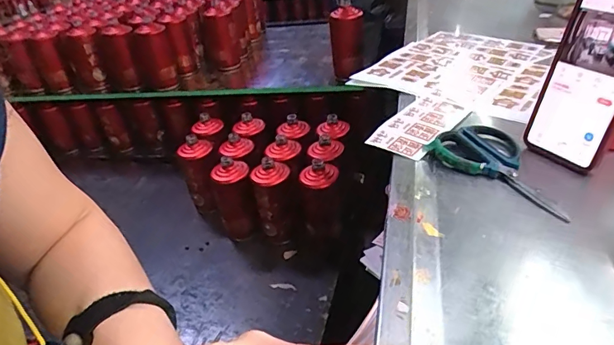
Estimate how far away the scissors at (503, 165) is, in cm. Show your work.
Opposite edges: (424, 150), (569, 218)
Physical size across the line of sight ≈ 16.4 cm
Size in pixels = sqrt((569 - 424)^2 + (218 - 150)^2) = 160 px
Focal length ≈ 440 px
Distance from the camera = focal length * physical size / size in pixels = 440 * 16.4 / 160 = 45.1 cm
